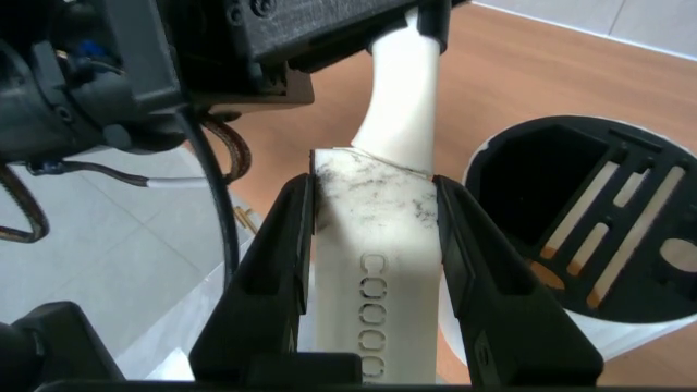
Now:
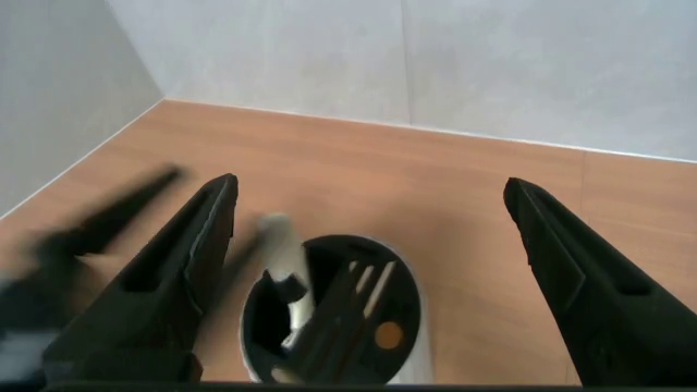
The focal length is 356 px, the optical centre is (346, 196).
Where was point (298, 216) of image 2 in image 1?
[443, 114]
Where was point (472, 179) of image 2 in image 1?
[682, 113]
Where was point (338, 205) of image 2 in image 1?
[491, 111]
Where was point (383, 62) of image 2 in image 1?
out of view
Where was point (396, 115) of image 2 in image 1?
[592, 17]
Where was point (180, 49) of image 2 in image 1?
out of view
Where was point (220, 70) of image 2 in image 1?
out of view
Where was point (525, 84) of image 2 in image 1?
out of view
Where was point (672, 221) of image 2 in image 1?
out of view
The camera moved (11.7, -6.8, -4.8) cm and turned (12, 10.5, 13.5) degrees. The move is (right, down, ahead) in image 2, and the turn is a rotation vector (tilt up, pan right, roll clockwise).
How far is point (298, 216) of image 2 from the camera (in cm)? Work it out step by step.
Match in image 1: (443, 114)
Lens distortion: small
With the camera's turn undone = (443, 114) rotated by (-12, -10.5, -13.5) degrees = (362, 179)
Parallax in x = 362 - 298 = 64 px
Pixels from centre = 362 - 346 = 16 px
Depth = (focal length * move right - pixels from centre * move ahead) / parallax = (356 * 11.7 - 16 * (-4.8)) / 64 = (4165.2 - (-76.8)) / 64 = 4242 / 64 = 66.3 cm
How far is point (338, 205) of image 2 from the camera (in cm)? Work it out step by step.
Match in image 1: (491, 111)
Lens distortion: small
With the camera's turn undone = (491, 111) rotated by (-12, -10.5, -13.5) degrees = (403, 168)
Parallax in x = 403 - 338 = 65 px
Pixels from centre = 403 - 346 = 57 px
Depth = (focal length * move right - pixels from centre * move ahead) / parallax = (356 * 11.7 - 57 * (-4.8)) / 65 = (4165.2 - (-273.6)) / 65 = 4438.8 / 65 = 68.3 cm
